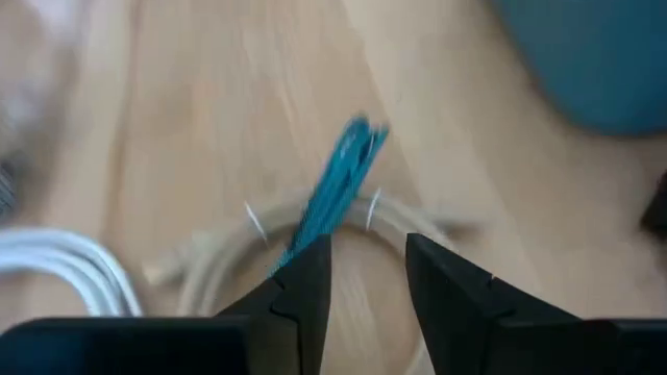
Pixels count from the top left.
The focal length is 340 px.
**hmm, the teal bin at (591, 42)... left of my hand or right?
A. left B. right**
B

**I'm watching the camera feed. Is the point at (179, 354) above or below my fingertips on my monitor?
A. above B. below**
B

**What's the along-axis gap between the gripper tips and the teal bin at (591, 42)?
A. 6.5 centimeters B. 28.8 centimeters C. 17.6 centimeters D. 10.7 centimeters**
D

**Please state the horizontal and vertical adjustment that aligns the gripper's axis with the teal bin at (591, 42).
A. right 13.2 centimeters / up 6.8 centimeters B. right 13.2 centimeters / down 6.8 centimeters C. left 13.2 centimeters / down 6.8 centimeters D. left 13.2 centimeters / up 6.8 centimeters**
A

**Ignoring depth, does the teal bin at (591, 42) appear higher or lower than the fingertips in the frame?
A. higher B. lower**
A

